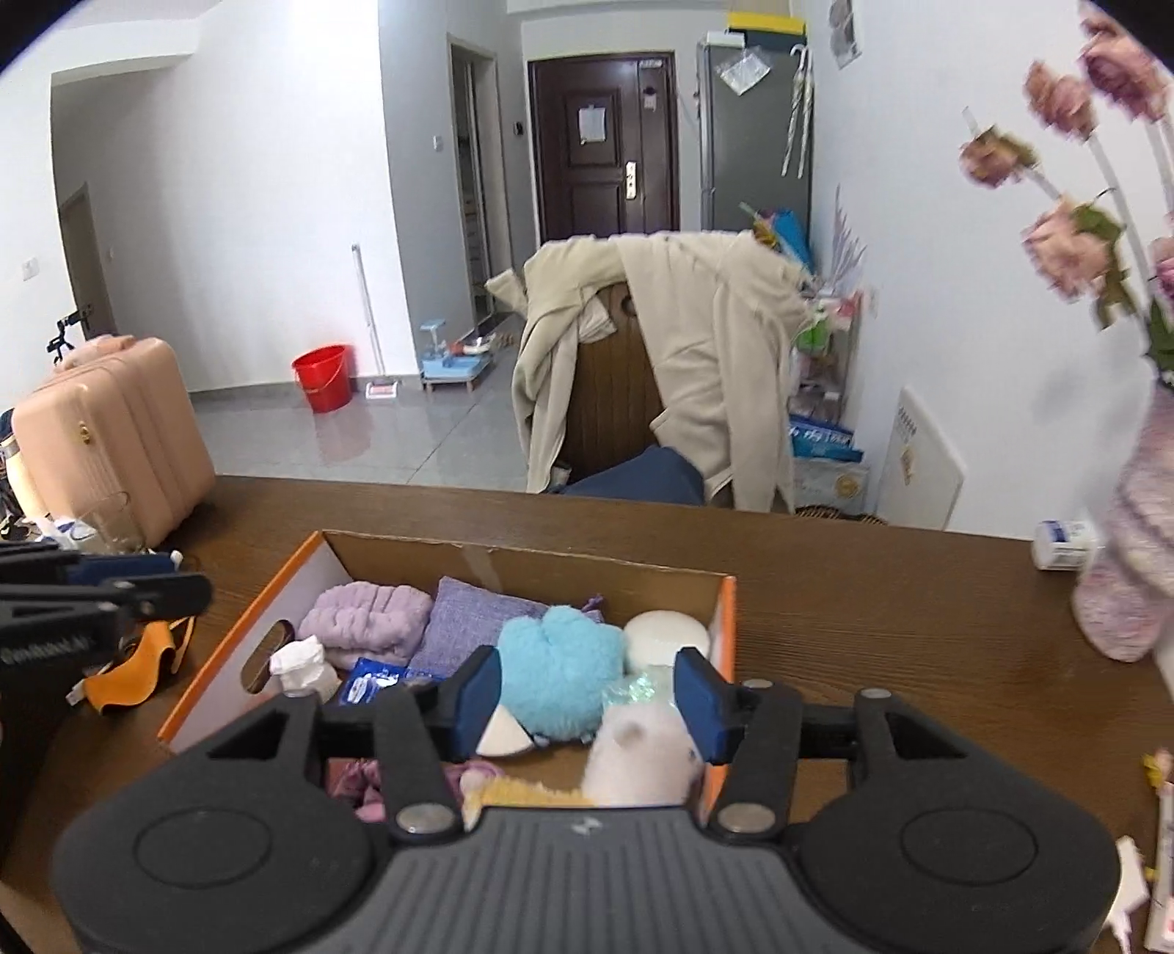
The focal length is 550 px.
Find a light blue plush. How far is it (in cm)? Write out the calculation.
Location: (560, 660)
Endpoints: (527, 730), (579, 611)
Apparent span = √((579 - 527)² + (730 - 611)²) = 130 px
Physical span ≈ 7.9 cm
Distance = focal length × physical span / apparent span = 550 × 7.9 / 130 = 33.4 cm
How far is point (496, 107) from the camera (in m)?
2.905
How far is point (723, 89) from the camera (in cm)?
187.5
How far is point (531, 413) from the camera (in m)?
1.005
